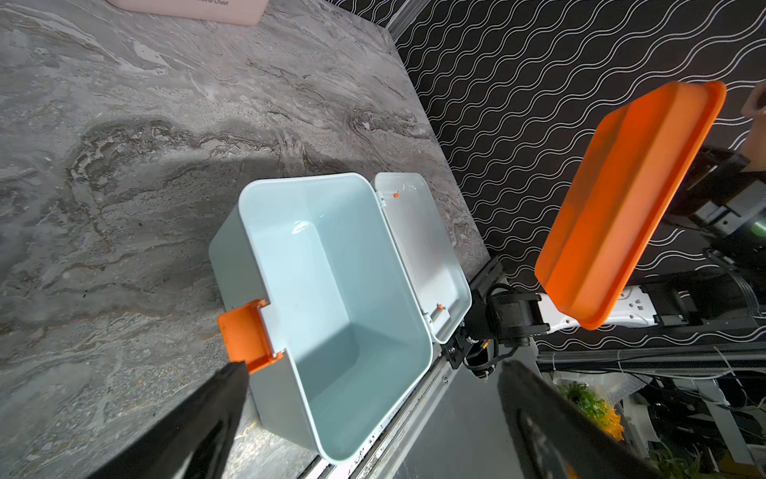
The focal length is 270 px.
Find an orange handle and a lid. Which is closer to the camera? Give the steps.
Orange handle: pixel (240, 323), depth ≈ 19.4 cm
Lid: pixel (647, 137), depth ≈ 22.9 cm
Compare the depths: 19.4 < 22.9
Answer: orange handle
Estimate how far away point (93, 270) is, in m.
0.230
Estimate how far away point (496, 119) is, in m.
0.709
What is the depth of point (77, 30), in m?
0.278
